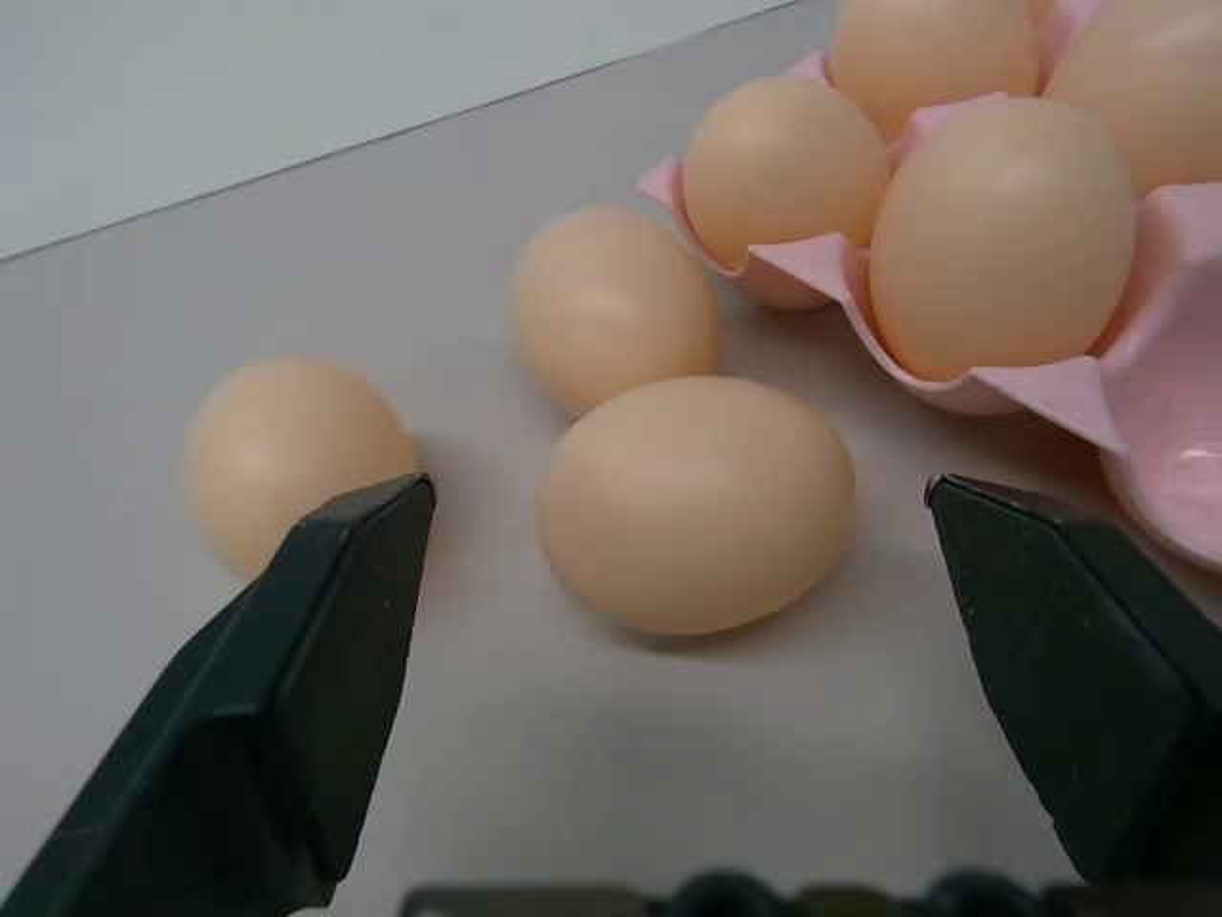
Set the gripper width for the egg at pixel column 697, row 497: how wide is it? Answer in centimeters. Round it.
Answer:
5
